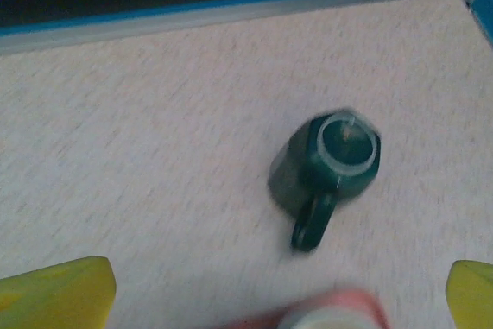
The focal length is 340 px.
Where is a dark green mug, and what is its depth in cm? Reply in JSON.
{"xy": [327, 163], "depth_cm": 24.2}
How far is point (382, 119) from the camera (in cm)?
40.0
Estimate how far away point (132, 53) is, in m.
0.37
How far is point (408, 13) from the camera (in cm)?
47.3
